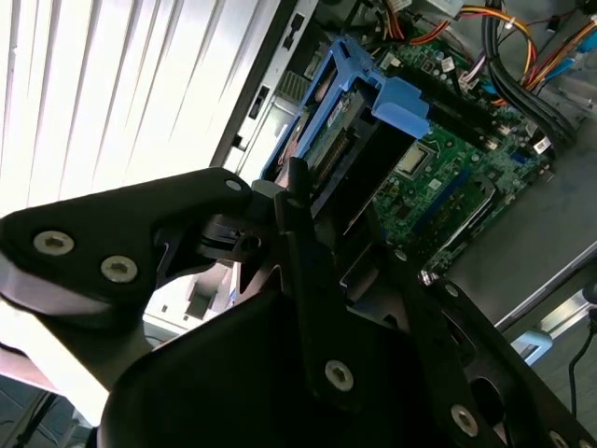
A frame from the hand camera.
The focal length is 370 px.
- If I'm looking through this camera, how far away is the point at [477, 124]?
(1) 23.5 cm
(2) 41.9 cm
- 2
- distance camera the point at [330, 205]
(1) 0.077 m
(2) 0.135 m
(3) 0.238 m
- 2
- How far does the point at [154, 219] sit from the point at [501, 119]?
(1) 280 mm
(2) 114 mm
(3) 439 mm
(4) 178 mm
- 3
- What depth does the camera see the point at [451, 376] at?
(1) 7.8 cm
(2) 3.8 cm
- 1
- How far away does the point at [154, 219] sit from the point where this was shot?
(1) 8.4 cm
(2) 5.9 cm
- 1
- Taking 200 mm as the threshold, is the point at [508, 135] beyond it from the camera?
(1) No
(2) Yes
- 2
